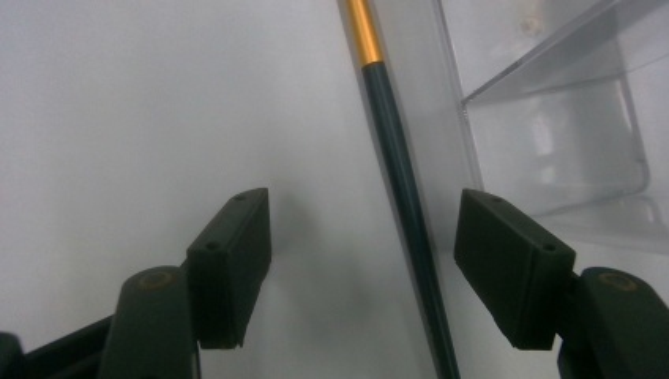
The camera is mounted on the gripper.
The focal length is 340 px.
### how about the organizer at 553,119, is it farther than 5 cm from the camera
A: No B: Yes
B

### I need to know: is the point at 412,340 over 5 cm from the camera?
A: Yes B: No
A

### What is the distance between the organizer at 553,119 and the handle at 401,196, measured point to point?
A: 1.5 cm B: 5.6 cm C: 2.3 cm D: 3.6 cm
B

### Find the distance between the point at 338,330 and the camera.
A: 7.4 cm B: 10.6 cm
B

